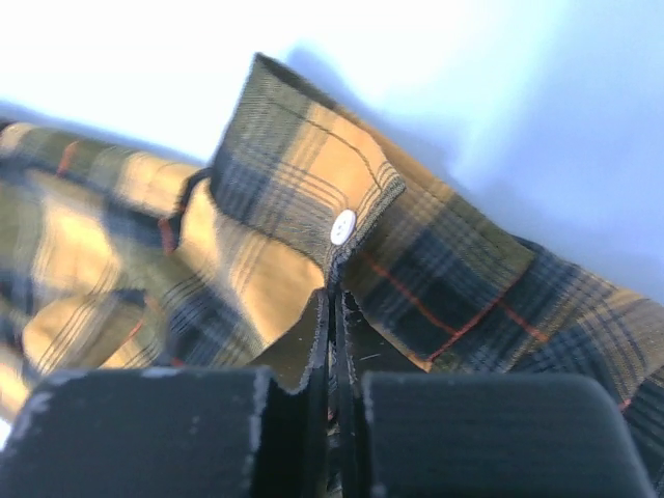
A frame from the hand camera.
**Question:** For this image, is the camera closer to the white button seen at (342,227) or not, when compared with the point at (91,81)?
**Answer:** Yes

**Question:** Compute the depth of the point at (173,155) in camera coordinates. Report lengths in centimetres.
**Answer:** Depth: 19.8 centimetres.

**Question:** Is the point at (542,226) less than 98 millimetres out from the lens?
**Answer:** No

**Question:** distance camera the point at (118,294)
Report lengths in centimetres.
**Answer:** Approximately 21.6 centimetres.

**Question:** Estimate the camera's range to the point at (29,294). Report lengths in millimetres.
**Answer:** 244 millimetres from the camera.

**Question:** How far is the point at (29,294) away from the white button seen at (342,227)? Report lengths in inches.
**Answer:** They're about 8.6 inches apart.

